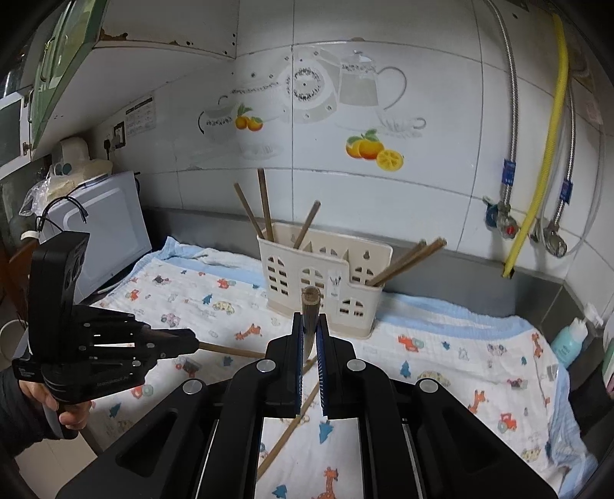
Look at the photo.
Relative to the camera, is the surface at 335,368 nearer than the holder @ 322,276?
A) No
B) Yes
B) Yes
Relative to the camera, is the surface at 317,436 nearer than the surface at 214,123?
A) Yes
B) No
A) Yes
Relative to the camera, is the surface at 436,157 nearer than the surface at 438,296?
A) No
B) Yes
B) Yes
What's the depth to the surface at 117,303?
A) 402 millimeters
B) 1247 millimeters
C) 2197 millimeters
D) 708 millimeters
A) 402 millimeters
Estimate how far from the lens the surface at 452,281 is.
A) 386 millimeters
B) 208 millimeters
A) 386 millimeters
